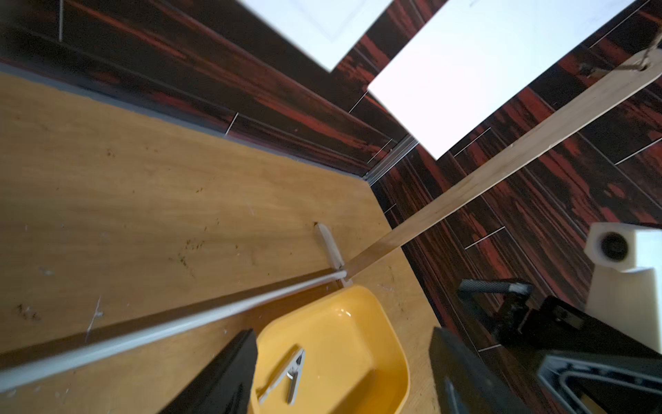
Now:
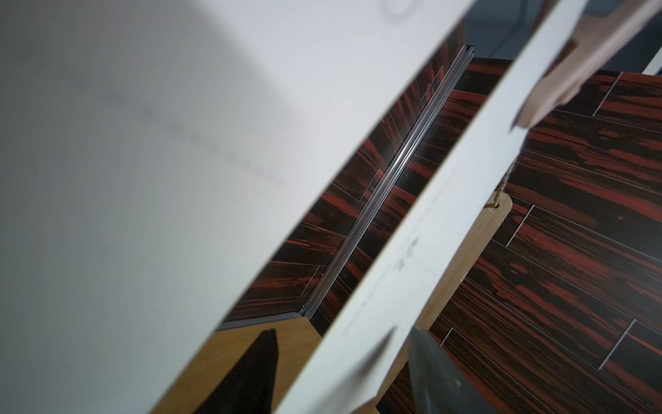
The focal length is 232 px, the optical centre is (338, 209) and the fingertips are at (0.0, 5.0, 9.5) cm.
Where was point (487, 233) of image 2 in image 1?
[607, 101]
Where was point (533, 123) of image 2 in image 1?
out of view
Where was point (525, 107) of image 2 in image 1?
out of view
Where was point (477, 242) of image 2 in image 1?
[590, 110]
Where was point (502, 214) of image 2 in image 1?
[642, 81]
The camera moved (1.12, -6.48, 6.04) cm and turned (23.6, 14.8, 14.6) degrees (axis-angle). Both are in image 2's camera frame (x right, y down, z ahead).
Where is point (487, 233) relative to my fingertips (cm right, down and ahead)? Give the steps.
In image 1: (607, 101)
Lens distortion: small, but non-square pixels can throw off triangulation
Estimated depth ≈ 24.6 cm
Right of the camera ≈ 15.6 cm
Down from the camera ≈ 2.3 cm
From the fingertips = (right, down, depth) - fingertips = (15.6, 2.3, 24.6) - (0.0, 5.0, 9.5) = (15.6, -2.7, 15.1) cm
Would the fingertips close on that exact spot? no
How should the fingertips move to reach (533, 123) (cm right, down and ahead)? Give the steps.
In image 1: out of view, so can't triangulate
Estimated depth ≈ 8.0 cm
Right of the camera ≈ 6.7 cm
Down from the camera ≈ -2.8 cm
From the fingertips = (right, down, depth) - fingertips = (6.7, -2.8, 8.0) - (0.0, 5.0, 9.5) = (6.7, -7.8, -1.5) cm
Would the fingertips close on that exact spot? no
